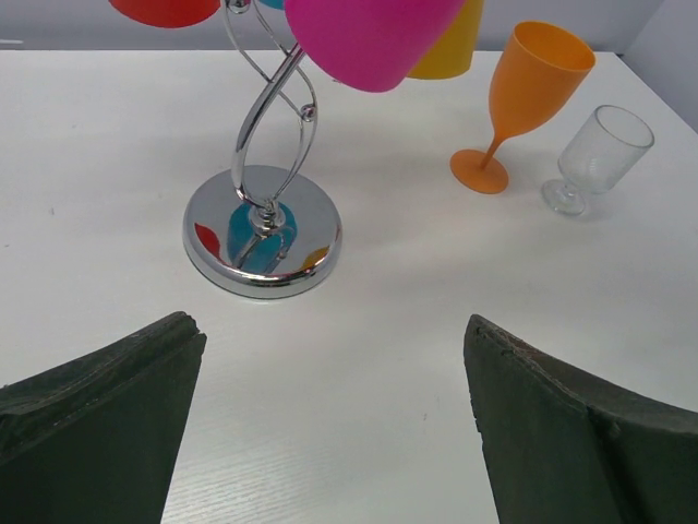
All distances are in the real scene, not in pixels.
Operator: How long would a straight line from the point at (388, 445) to the point at (360, 307) be?
Robot: It comes to 12 centimeters.
Operator: Could you estimate how far the point at (386, 403) is from the camera?
Robot: Maybe 38 centimeters.
Operator: Please tell me the depth of the point at (149, 340) as seen from the camera.
Robot: I'd say 11 centimeters.
Operator: In the actual world, the point at (374, 276) is how far from the point at (386, 403)?
Robot: Roughly 12 centimeters.
